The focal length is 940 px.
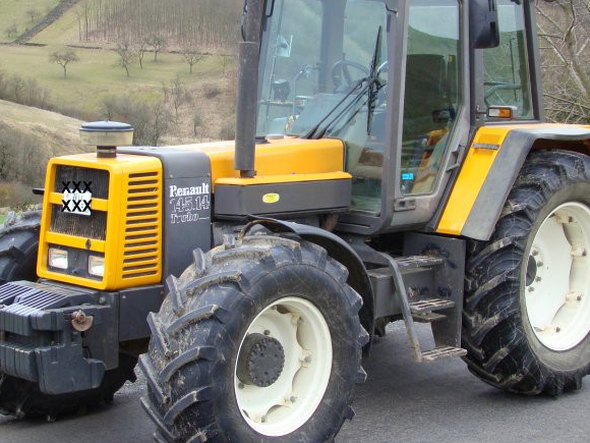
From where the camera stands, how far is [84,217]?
5.09m

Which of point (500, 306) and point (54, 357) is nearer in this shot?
point (54, 357)

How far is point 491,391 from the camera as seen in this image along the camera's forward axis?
6.23 metres

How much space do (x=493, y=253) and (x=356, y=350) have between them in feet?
4.34

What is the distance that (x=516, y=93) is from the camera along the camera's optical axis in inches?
255

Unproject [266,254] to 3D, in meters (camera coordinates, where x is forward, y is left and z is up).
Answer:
(4.59, 0.14, -0.16)

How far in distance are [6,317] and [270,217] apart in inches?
60.0

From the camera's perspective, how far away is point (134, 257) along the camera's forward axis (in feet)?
16.3

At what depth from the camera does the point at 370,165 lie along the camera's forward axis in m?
5.69

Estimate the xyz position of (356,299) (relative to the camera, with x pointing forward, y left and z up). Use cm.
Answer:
(492, -32, -41)

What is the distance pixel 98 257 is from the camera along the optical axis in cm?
500

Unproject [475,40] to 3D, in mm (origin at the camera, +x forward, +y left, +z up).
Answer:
(5657, -1090, 1093)

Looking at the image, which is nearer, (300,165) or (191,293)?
(191,293)

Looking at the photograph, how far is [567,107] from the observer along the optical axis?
1289 centimetres

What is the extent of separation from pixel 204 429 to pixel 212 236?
50.1 inches

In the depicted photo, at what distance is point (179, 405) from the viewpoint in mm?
4278

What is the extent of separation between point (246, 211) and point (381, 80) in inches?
46.5

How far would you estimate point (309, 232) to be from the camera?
490cm

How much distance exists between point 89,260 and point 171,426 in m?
1.16

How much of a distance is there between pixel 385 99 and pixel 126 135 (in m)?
1.58

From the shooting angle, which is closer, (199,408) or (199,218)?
(199,408)
